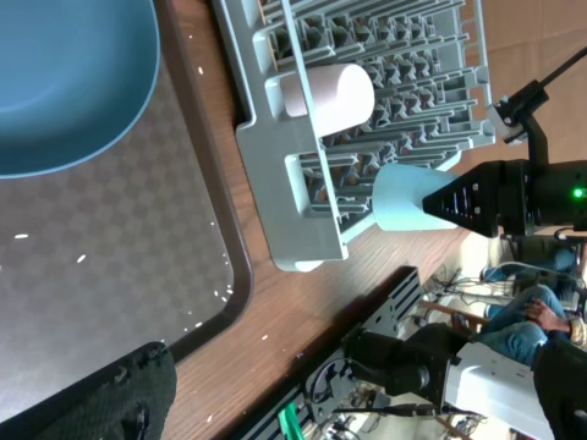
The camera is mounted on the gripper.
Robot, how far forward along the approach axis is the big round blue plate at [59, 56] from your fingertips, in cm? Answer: 22.8 centimeters.
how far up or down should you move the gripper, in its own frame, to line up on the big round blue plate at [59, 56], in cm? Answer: Up 5.4 centimeters.
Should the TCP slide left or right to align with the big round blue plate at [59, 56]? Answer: Left.
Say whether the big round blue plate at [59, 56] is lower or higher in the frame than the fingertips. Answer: Higher.
